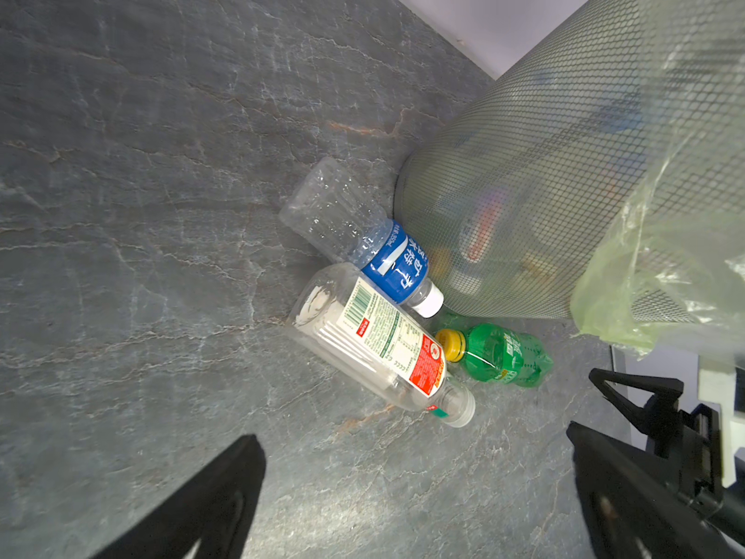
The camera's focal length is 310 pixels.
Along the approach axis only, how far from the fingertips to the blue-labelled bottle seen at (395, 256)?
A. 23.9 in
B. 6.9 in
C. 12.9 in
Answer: B
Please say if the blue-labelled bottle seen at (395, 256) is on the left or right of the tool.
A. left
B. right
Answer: A
